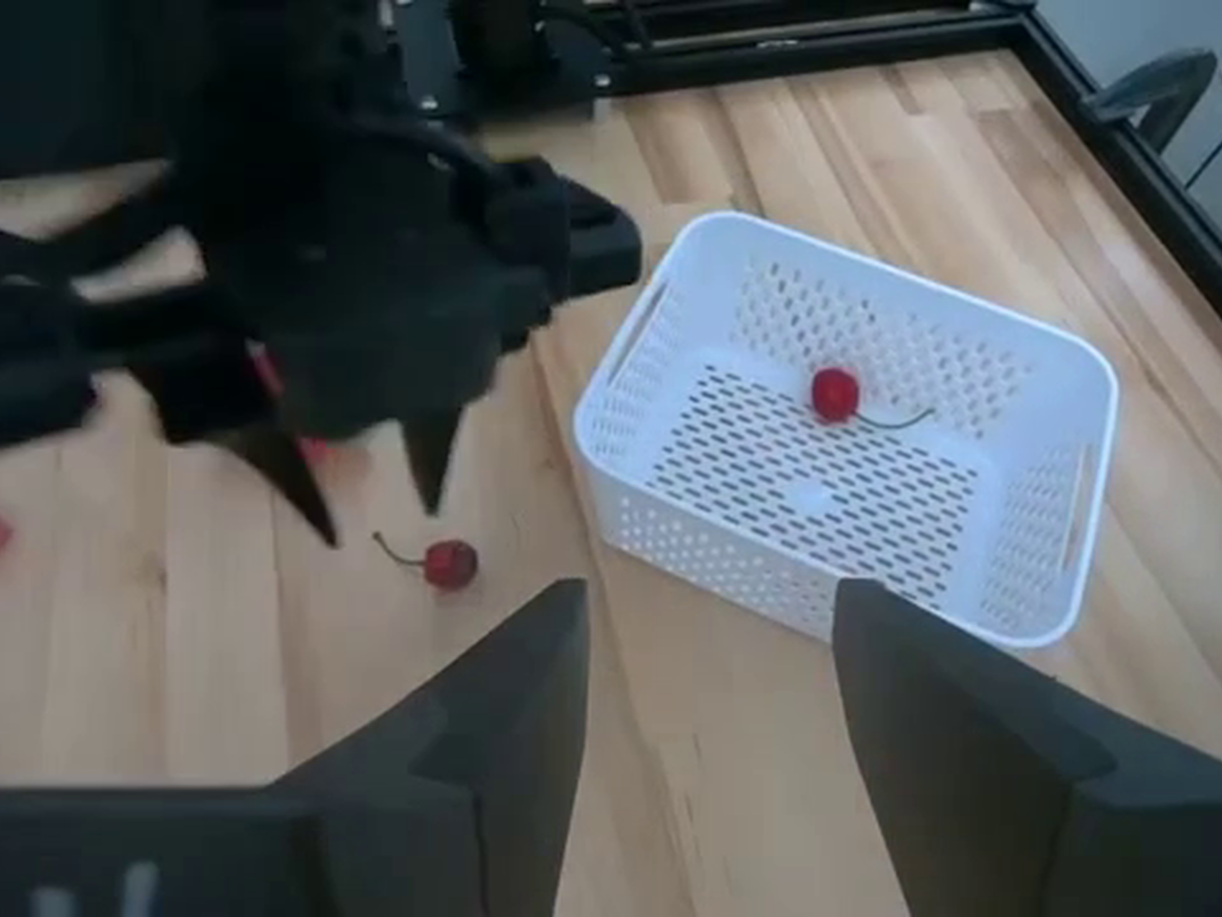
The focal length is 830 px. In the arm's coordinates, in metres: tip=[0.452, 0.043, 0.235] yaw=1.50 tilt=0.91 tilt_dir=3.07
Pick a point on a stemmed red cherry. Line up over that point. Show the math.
Stemmed red cherry: at (449, 561)
Spot straight below the gripper: (667, 844)
Offset right in the picture ≈ -0.094 m
Offset up in the picture ≈ 0.109 m
Picture right, in the arm's axes = (cos(yaw), sin(yaw)) = (cos(1.50), sin(1.50)) = (0.071, 0.997)
Picture up, in the arm's axes = (-sin(yaw), cos(yaw)) = (-0.997, 0.071)
Move = offset right × picture right + offset up × picture up = -0.094 × (0.071, 0.997) + 0.109 × (-0.997, 0.071) = (-0.115, -0.086) m
Target = tip + move = (0.452, 0.043) + (-0.115, -0.086) = (0.337, -0.043) m
Distance to move = √((-0.115)² + (-0.086)²) = 0.144 m
Lined up before the move (within 0.02 m)? 0.144 ≥ 0.02, so no
